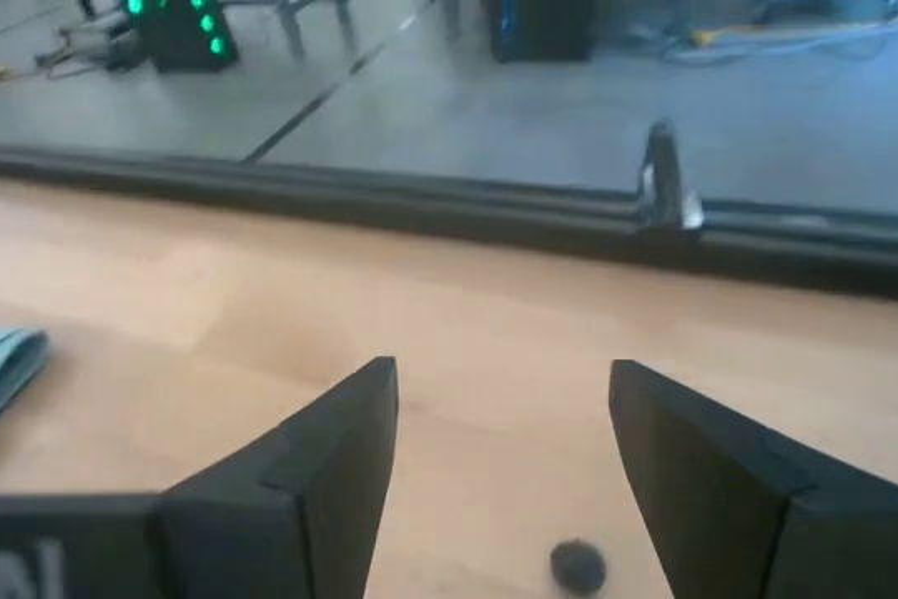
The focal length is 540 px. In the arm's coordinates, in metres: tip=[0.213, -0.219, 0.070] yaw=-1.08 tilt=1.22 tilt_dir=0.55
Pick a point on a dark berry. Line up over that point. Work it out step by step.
Dark berry: at (576, 566)
Spot straight below the gripper: (540, 559)
Offset right in the image: about 0.010 m
Offset up in the image: about -0.003 m
Image right, in the arm's axes = (cos(yaw), sin(yaw)) = (cos(-1.08), sin(-1.08)) = (0.471, -0.882)
Image up, in the arm's axes = (-sin(yaw), cos(yaw)) = (0.882, 0.471)
Move = offset right * image right + offset up * image up = 0.010 * (0.471, -0.882) + (-0.003) * (0.882, 0.471) = (0.002, -0.010) m
Goal = tip + move = (0.213, -0.219) + (0.002, -0.010) = (0.215, -0.229) m
Length of the move = sqrt(0.002^2 + (-0.010)^2) = 0.010 m
Lined up to begin with (within 0.02 m)? 0.010 < 0.02, so yes
